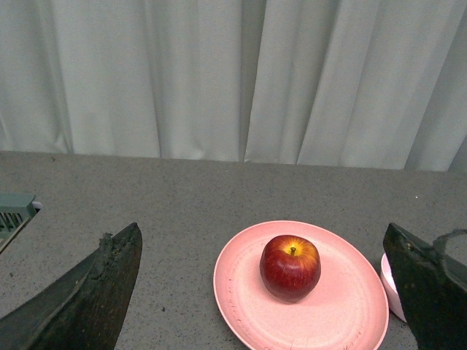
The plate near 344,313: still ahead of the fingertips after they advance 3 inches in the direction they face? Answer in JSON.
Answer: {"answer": true}
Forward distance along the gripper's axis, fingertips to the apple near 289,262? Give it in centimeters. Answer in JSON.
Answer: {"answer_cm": 17.6}
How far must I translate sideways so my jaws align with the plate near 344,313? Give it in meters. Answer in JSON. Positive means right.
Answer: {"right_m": 0.137}
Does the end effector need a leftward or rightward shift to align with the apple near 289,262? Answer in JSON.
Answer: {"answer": "right"}
